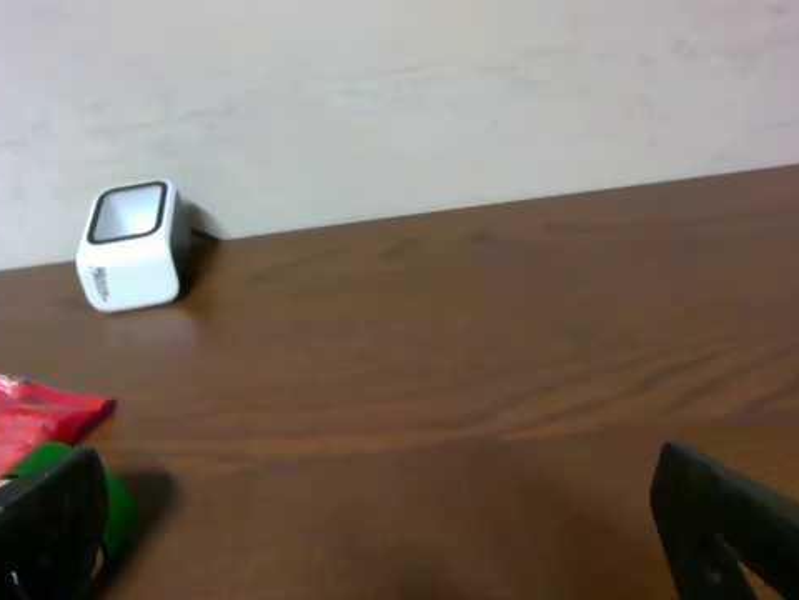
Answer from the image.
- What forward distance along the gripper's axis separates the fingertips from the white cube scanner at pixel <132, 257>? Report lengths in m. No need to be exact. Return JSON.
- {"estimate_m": 0.38}
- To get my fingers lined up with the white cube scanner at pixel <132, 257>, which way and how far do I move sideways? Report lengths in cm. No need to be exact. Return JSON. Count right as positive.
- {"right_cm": -22}
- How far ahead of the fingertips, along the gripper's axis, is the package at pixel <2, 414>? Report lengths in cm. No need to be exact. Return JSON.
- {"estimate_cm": 21}
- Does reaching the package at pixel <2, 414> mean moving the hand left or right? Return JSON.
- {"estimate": "left"}
